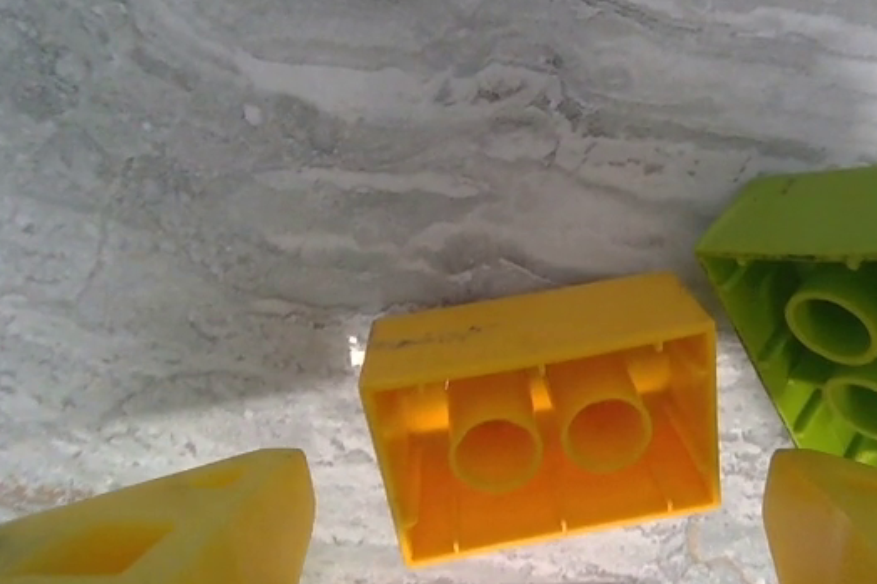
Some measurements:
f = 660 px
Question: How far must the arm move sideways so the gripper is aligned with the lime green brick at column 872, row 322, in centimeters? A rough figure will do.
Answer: For the fingers to line up with the lime green brick at column 872, row 322, the hand should shift 4 cm to the right.

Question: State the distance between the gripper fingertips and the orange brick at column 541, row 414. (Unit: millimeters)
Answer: Right now, the orange brick at column 541, row 414 is 10 mm from the gripper tips.

